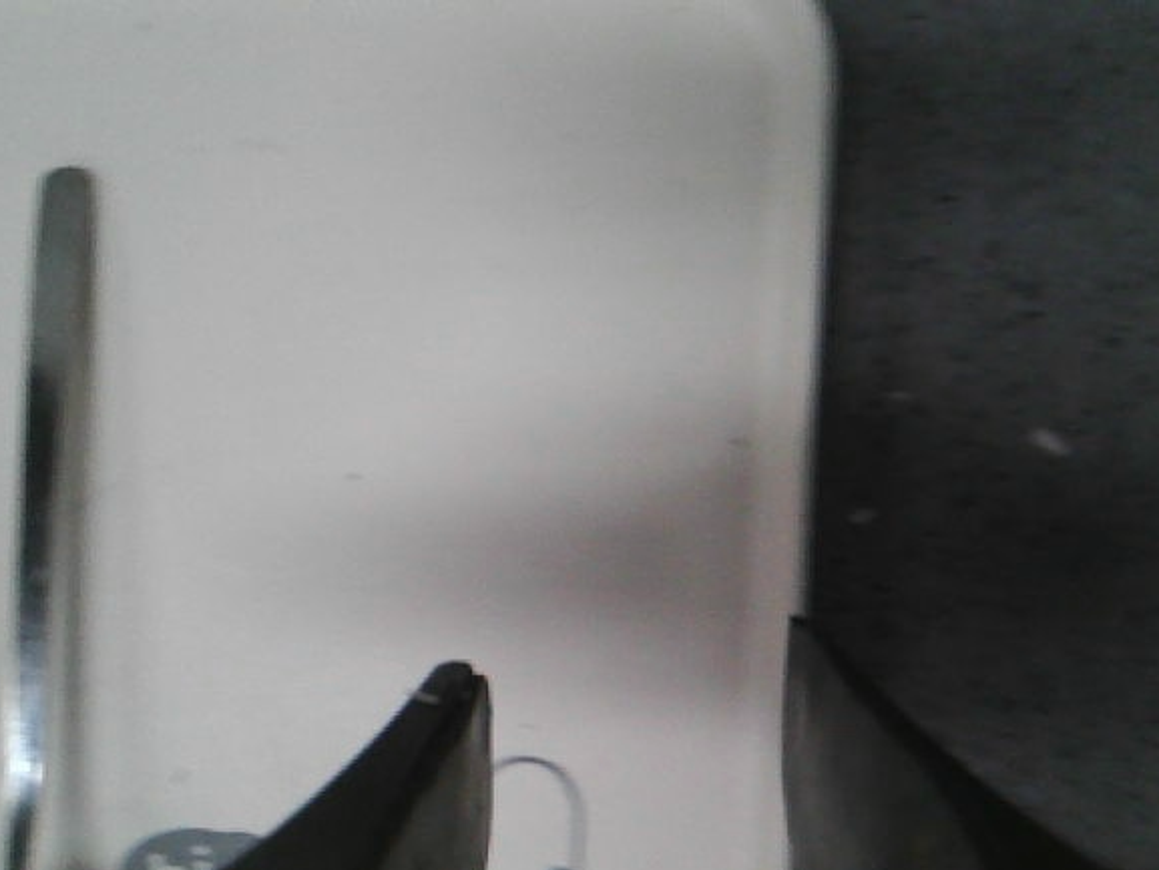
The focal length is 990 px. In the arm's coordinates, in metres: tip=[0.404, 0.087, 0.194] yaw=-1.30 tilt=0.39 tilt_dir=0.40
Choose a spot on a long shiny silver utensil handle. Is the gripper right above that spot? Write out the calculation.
Long shiny silver utensil handle: pixel (61, 282)
Spot straight below the gripper: (667, 634)
Offset right in the image ≈ -0.112 m
Offset up in the image ≈ 0.070 m
Image right, in the arm's axes = (cos(yaw), sin(yaw)) = (cos(-1.30), sin(-1.30)) = (0.267, -0.964)
Image up, in the arm's axes = (-sin(yaw), cos(yaw)) = (0.964, 0.267)
Move = offset right × image right + offset up × image up = -0.112 × (0.267, -0.964) + 0.070 × (0.964, 0.267) = (0.038, 0.127) m
Goal = tip + move = (0.404, 0.087) + (0.038, 0.127) = (0.442, 0.214) m
Distance to move = √(0.038² + 0.127²) = 0.133 m
Lined up (within 0.02 m)? 0.133 ≥ 0.02, so no
